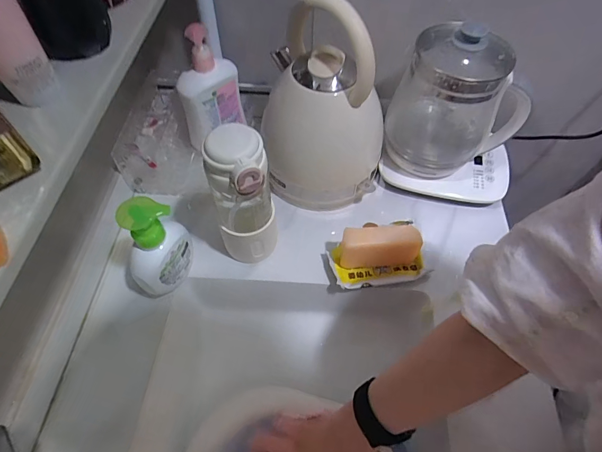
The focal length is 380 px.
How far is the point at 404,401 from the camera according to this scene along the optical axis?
1.158 feet

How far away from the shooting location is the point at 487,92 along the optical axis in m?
0.475

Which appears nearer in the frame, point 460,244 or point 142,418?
point 142,418

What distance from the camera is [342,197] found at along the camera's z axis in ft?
1.929

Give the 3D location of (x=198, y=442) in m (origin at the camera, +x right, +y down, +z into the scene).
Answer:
(-0.128, 0.269, 0.473)

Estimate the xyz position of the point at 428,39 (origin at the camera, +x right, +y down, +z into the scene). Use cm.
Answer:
(18.4, -26.8, 54.5)

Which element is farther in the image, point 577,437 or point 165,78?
point 165,78

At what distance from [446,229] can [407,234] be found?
0.569 ft

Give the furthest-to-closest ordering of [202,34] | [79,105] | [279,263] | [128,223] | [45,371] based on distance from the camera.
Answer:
1. [279,263]
2. [202,34]
3. [45,371]
4. [128,223]
5. [79,105]

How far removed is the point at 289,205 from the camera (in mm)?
608

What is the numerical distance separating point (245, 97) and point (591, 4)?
1.729 feet

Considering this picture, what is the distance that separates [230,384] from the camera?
20.57 inches

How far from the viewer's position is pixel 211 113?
575 mm

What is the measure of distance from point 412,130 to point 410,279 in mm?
235

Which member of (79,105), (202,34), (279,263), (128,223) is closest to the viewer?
(79,105)

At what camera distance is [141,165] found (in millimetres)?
597

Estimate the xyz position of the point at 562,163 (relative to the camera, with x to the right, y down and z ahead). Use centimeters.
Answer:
(56.0, -13.3, 81.2)

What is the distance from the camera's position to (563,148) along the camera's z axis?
0.766m

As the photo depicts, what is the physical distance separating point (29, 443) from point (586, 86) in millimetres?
915

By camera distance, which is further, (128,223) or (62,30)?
(128,223)

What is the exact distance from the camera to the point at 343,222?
0.598 m

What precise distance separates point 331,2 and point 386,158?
0.266m

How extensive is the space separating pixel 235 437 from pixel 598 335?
41.4cm
